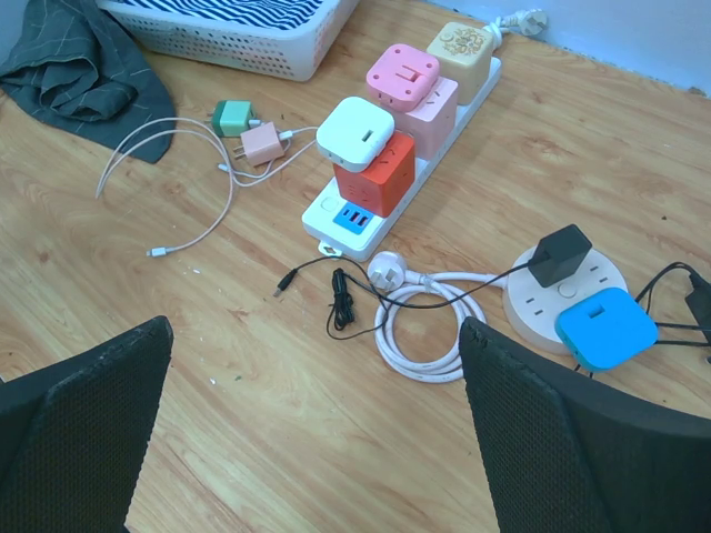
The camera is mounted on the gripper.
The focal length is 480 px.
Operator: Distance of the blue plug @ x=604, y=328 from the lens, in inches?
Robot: The depth is 16 in.
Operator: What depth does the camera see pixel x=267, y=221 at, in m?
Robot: Estimated at 0.53 m.
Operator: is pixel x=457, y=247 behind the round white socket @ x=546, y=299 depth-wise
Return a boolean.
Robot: true
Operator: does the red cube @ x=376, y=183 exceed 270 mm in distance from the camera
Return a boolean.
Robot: true
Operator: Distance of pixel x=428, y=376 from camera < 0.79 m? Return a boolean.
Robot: true
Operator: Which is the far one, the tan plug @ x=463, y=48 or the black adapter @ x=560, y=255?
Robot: Farther: the tan plug
